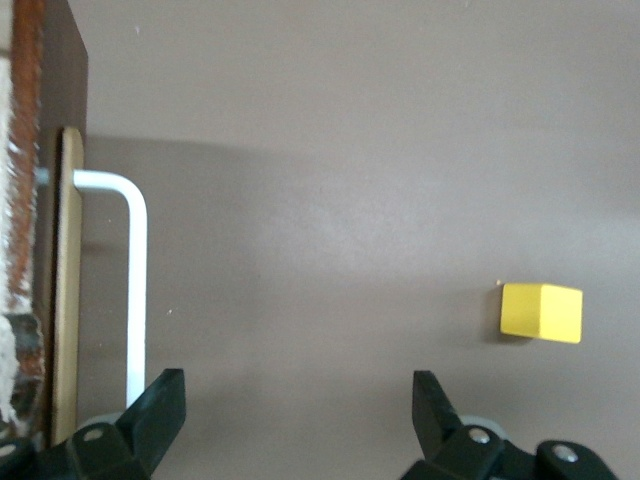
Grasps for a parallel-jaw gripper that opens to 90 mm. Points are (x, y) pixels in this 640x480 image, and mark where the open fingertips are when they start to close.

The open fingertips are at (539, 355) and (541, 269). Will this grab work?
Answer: Yes

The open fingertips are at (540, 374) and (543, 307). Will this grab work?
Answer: No

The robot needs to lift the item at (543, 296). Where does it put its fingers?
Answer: [[533, 345], [536, 279]]

